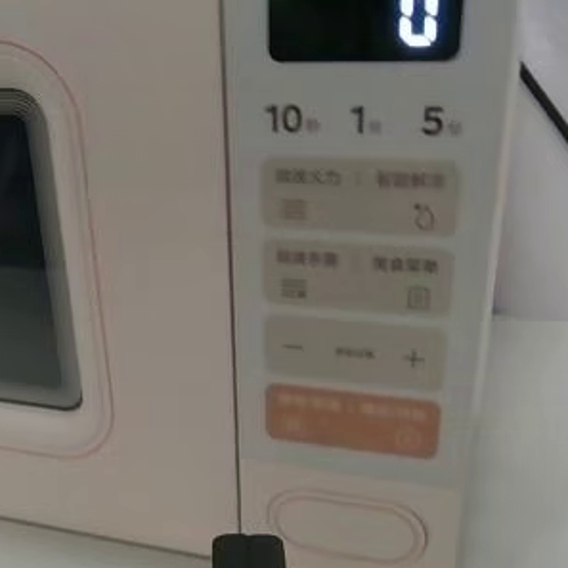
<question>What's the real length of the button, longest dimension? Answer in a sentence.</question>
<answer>My estimate is 59 millimeters.</answer>
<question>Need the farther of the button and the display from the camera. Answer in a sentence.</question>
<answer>The button is deeper.</answer>
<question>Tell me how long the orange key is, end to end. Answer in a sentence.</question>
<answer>I'd say 59 millimeters.</answer>
